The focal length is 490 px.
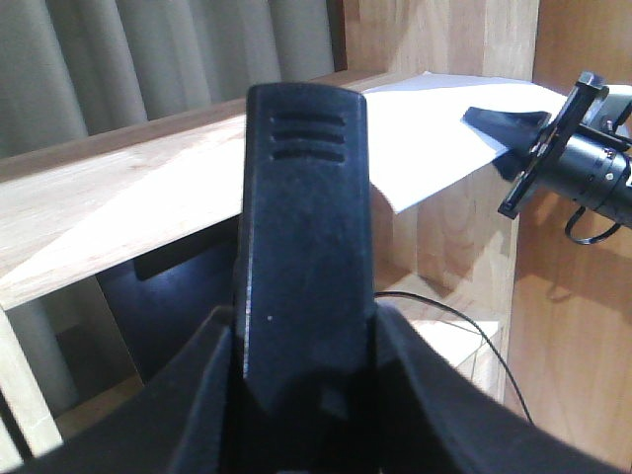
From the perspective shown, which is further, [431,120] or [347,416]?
[431,120]

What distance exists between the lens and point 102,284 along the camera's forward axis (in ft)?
1.98

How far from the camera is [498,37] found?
23.25 inches

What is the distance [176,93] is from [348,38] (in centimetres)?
28.7

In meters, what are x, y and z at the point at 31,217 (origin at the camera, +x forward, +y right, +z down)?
(0.359, -0.199, 0.002)

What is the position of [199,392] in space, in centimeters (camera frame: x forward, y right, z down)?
(7.5, -1.6, 2.7)

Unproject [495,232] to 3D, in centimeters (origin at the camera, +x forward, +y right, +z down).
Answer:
(68.2, 26.8, 2.4)

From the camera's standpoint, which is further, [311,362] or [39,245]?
[39,245]

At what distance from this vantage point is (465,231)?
722 millimetres

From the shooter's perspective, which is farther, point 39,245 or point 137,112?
point 137,112

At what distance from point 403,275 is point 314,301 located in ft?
2.52

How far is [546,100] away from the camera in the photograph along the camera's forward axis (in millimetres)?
529

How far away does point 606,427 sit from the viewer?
2.511ft

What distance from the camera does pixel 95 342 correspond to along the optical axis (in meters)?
0.72

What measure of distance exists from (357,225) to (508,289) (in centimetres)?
67.1

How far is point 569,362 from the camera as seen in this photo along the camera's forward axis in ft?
2.55

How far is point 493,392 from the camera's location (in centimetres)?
76.2

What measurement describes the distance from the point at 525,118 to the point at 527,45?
7.28 inches

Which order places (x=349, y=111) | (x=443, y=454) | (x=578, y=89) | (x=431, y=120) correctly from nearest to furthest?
(x=443, y=454), (x=349, y=111), (x=578, y=89), (x=431, y=120)

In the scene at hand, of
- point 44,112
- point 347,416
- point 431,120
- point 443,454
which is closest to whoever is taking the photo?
point 443,454

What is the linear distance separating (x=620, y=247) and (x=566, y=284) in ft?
0.34

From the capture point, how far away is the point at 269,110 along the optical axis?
0.381 feet

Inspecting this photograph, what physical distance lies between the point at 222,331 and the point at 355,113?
6.0 cm
